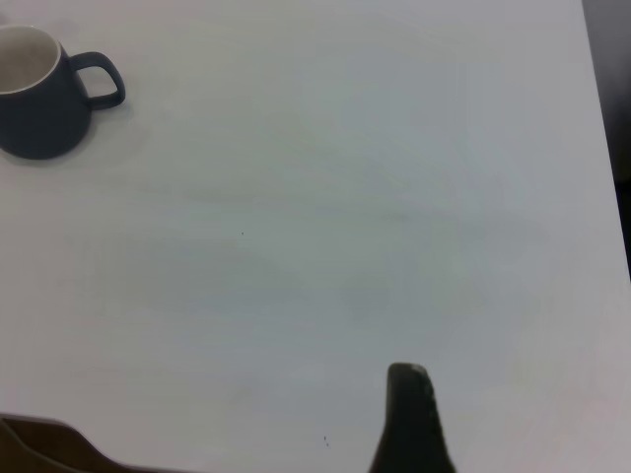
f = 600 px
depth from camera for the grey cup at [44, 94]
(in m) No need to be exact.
It's about 0.49 metres away.

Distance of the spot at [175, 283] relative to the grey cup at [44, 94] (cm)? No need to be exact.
~19 centimetres

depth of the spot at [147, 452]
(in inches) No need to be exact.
I'd say 17 inches.

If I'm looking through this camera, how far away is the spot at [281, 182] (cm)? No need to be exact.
Around 55 centimetres.

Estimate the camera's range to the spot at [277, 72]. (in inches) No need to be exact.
Approximately 24 inches.

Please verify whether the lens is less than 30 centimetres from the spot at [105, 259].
No.

